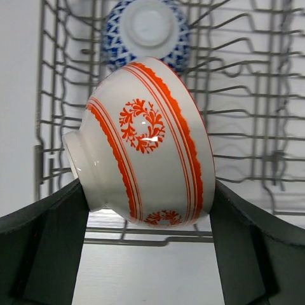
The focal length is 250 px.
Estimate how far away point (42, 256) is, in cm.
8.6
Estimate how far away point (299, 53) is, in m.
0.34
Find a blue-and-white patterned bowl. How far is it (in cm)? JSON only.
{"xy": [145, 31], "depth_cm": 26.8}
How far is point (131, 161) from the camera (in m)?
0.12
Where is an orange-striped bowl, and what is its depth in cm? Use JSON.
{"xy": [143, 143], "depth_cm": 11.6}
